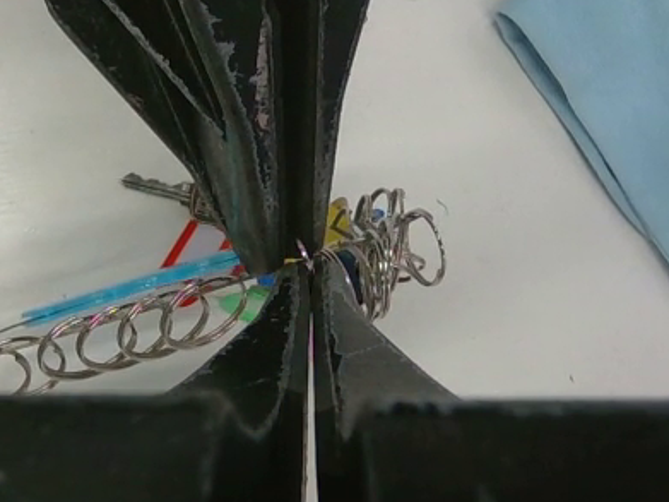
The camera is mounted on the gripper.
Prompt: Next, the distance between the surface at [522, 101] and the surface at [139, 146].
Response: 9.0 inches

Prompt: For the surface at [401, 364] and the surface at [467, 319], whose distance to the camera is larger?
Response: the surface at [467, 319]

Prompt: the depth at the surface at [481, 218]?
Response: 14.8 inches

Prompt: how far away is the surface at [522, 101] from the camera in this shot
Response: 15.8 inches

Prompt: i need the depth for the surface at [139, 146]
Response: 11.9 inches

